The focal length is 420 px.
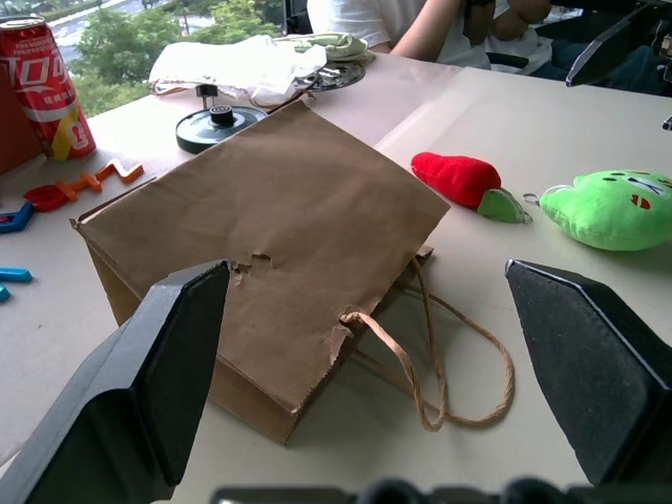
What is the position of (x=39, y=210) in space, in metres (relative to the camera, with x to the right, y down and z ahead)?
(-0.305, -0.047, 0.417)

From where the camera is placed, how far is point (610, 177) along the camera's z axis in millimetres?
335

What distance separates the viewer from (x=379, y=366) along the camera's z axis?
25.5cm

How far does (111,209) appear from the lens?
21.9cm

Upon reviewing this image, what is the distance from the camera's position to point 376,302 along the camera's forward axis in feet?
0.79

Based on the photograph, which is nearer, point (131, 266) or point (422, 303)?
point (131, 266)

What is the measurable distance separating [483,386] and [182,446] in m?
0.22

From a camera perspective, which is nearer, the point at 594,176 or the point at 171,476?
the point at 171,476

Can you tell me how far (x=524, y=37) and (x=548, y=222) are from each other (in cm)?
74.7

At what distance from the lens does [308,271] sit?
0.776 feet

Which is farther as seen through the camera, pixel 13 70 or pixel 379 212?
pixel 13 70

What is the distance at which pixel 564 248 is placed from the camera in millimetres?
351

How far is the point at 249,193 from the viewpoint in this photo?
25.9 cm

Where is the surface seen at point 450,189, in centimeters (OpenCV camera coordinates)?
(10.9, -6.4, 39.9)

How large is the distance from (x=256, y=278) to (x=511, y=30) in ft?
3.14

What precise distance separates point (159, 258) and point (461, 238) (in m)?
0.25

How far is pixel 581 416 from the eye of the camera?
74 mm

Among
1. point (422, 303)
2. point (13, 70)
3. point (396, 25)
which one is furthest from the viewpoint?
point (396, 25)

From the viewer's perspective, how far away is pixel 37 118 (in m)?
0.47

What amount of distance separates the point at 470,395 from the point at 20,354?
29.9 cm

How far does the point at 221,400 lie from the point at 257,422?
2.3 centimetres

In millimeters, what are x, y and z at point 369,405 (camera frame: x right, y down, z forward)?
(18, 85, 236)

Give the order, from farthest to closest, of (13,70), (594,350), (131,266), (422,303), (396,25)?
(396,25), (13,70), (422,303), (131,266), (594,350)
